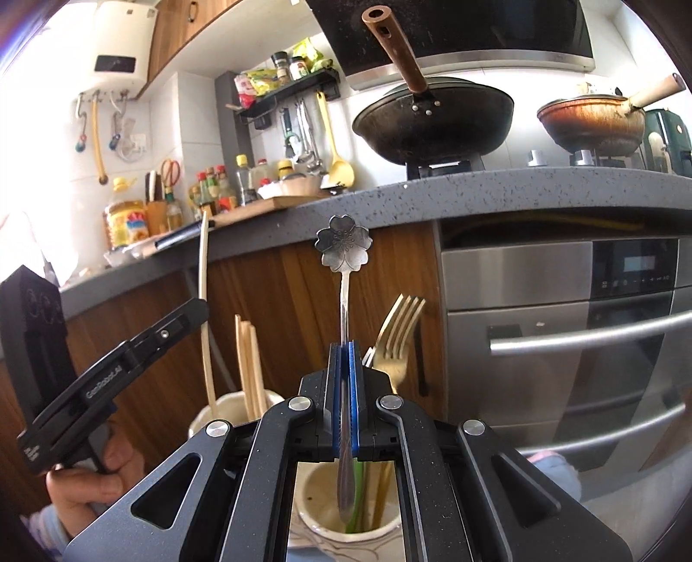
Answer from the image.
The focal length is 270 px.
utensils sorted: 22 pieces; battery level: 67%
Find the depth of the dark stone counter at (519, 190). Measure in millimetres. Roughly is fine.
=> about 214 mm
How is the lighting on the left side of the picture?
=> Very bright and washed out
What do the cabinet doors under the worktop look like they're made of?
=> They look like they're made of brown wood.
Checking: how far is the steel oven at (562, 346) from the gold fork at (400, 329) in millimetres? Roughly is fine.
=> about 223 mm
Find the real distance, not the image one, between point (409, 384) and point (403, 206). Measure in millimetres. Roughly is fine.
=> about 254 mm
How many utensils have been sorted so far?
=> 22 pieces have been sorted so far.
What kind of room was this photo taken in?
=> It was taken in a kitchen.
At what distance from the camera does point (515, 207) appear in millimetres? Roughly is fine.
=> about 221 mm
